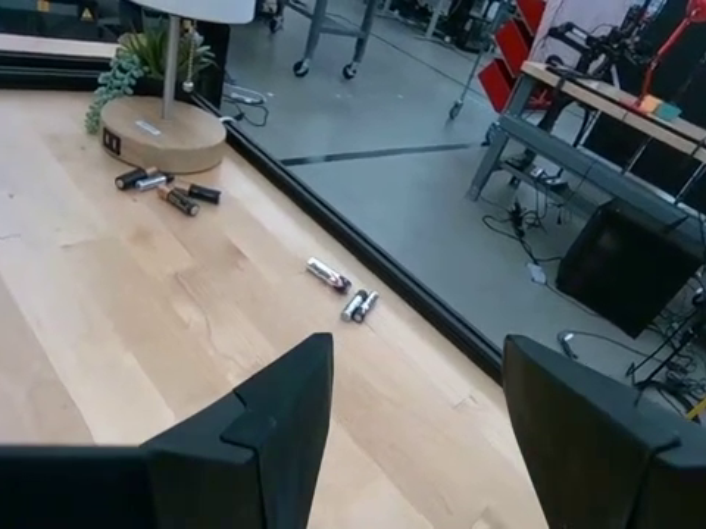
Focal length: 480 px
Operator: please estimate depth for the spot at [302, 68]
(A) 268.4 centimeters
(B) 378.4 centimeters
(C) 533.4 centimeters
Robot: B
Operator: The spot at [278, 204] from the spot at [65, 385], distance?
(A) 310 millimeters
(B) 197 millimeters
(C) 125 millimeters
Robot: A
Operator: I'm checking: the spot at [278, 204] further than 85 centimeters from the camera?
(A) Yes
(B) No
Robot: B
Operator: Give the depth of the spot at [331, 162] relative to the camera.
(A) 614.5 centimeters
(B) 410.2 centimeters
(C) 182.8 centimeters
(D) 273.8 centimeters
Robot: D
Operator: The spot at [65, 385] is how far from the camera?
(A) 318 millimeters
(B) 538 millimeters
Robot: A
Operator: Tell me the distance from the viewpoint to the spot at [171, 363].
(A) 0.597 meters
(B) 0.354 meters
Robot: B
